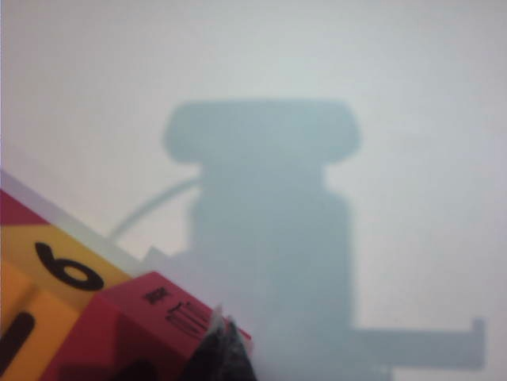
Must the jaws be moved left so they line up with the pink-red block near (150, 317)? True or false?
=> True
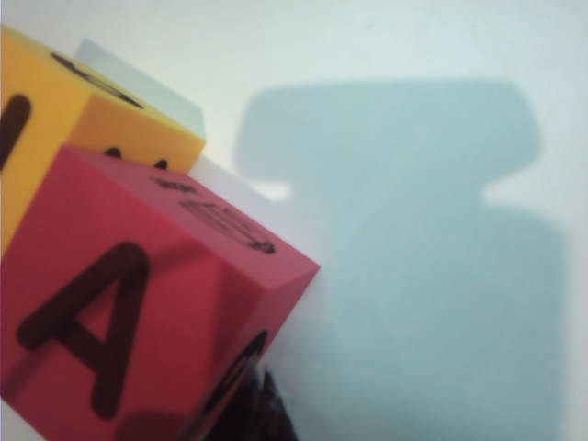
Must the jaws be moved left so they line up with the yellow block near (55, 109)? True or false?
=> True
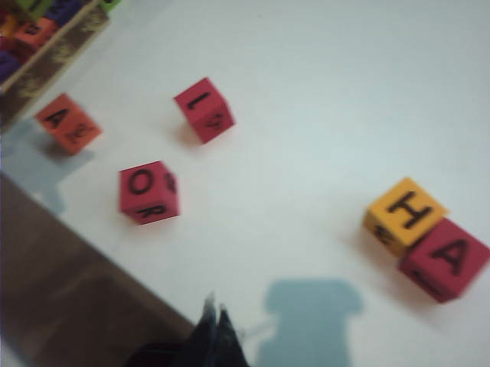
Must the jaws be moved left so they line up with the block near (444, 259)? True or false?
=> False
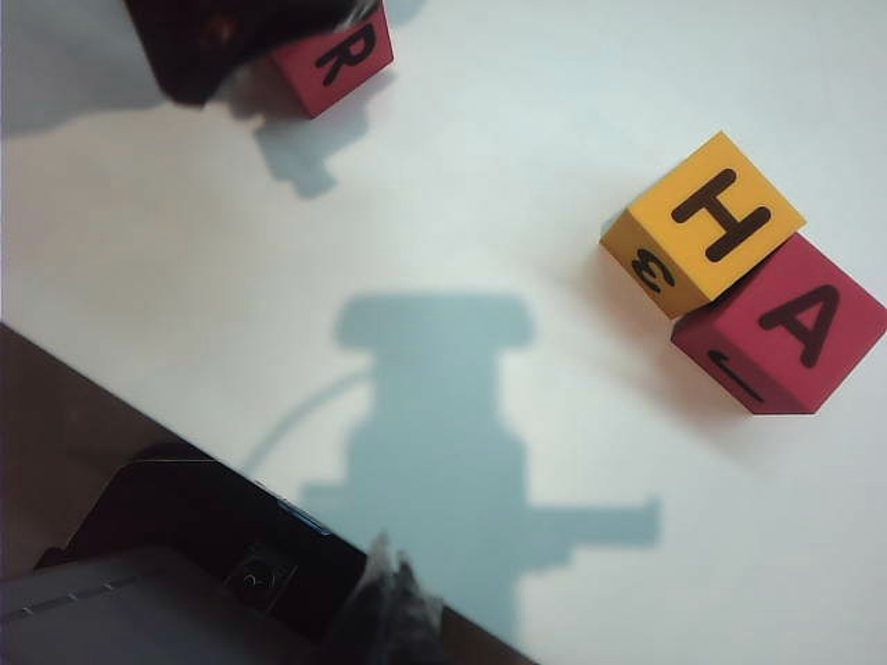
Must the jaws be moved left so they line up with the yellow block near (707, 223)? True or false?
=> False
